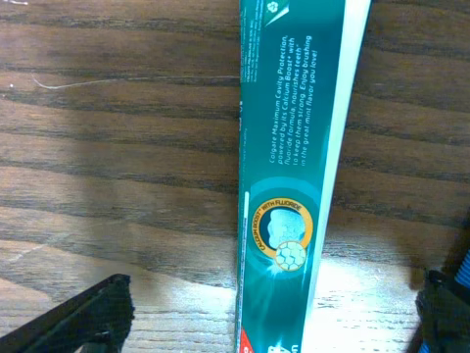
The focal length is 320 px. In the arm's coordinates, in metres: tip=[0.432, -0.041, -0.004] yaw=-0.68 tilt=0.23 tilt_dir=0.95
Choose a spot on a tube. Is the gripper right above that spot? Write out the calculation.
Tube: pixel (302, 34)
Spot straight below the gripper: (265, 289)
Error right in the picture ≈ 0.007 m
Error up in the picture ≈ 0.069 m
Picture right, in the arm's axes = (cos(yaw), sin(yaw)) = (cos(-0.68), sin(-0.68)) = (0.778, -0.629)
Picture up, in the arm's axes = (-sin(yaw), cos(yaw)) = (0.629, 0.778)
Move = error right × picture right + error up × picture up = 0.007 × (0.778, -0.629) + 0.069 × (0.629, 0.778) = (0.049, 0.049) m
New position = tip + move = (0.432, -0.041) + (0.049, 0.049) = (0.481, 0.008) m
Distance to move = √(0.049² + 0.049²) = 0.069 m
Lined up (within 0.02 m)? 0.069 ≥ 0.02, so no
